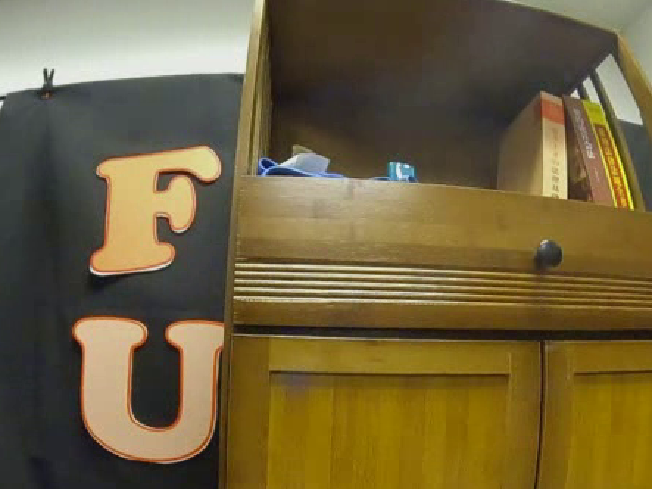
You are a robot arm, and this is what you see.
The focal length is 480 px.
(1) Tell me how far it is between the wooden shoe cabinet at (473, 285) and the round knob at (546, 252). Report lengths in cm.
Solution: 8.5 cm
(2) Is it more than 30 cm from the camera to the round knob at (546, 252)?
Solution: yep
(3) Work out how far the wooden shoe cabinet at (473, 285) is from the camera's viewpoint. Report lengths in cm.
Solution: Roughly 41.4 cm.
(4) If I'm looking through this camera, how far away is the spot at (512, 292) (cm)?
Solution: It's about 41.5 cm away.
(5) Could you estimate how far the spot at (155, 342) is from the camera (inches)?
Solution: Estimated at 34.5 in.
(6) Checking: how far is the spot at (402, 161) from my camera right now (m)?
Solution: The spot at (402, 161) sits about 0.921 m away.
